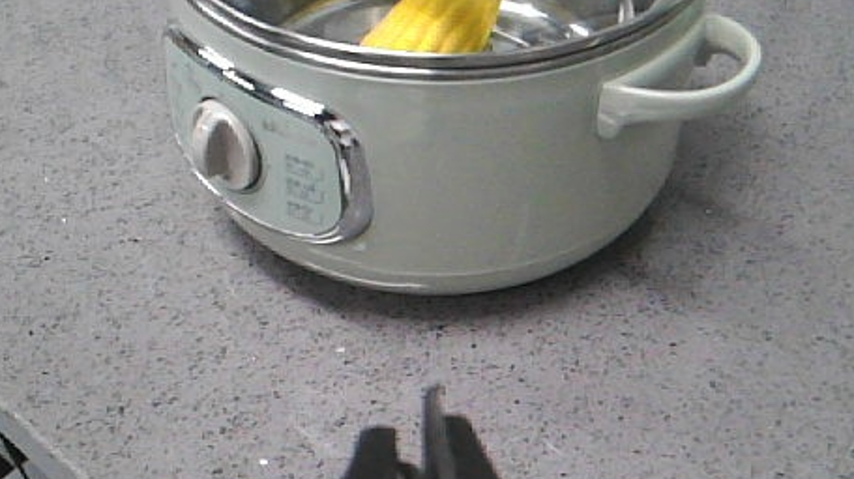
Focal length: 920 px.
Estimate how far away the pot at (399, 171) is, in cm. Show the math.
Actual size ≈ 23.7 cm
Edges: (167, 54), (759, 54)
Size in the image = 759 - 167 = 592 px
Distance from the camera = focal length × actual size / size in the image = 920 × 23.7 / 592 = 36.8 cm
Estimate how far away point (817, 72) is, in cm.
56.0
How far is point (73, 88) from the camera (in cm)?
55.2
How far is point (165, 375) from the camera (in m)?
0.400
